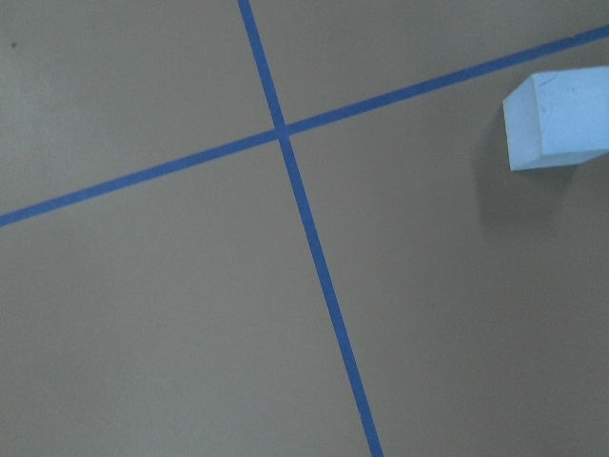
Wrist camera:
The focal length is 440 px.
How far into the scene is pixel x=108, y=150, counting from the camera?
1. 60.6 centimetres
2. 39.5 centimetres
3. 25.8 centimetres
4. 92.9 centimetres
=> 2
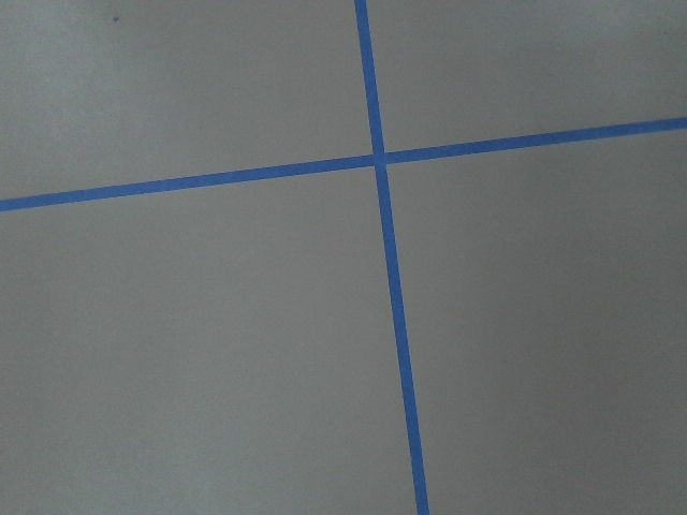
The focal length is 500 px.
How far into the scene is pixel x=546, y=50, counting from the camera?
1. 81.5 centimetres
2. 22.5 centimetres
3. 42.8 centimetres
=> 3
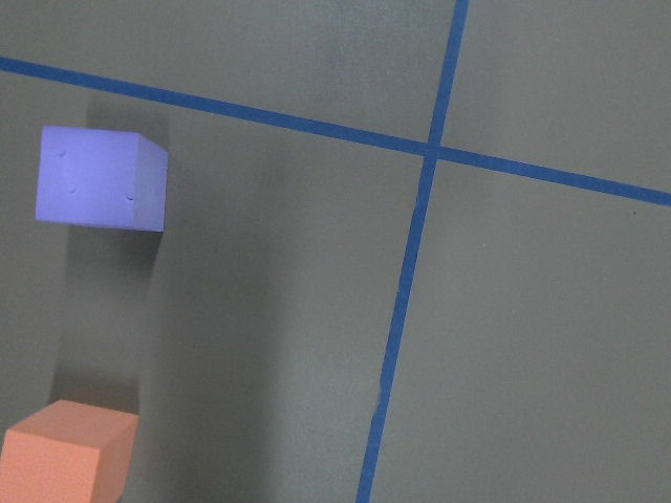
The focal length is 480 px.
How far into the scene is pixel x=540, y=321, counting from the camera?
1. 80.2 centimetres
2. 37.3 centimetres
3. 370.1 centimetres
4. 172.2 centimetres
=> 2
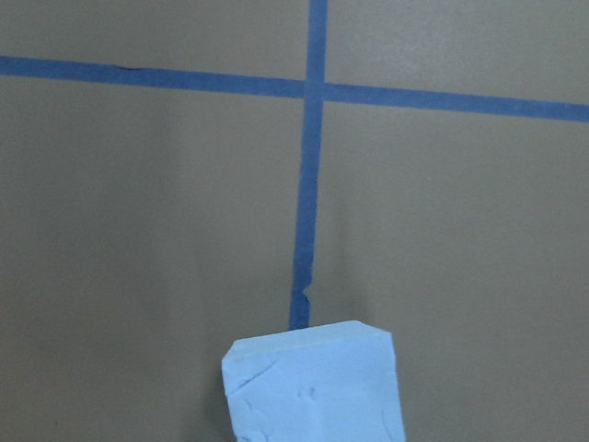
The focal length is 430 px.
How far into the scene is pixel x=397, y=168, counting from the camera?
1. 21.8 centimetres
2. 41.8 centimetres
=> 1
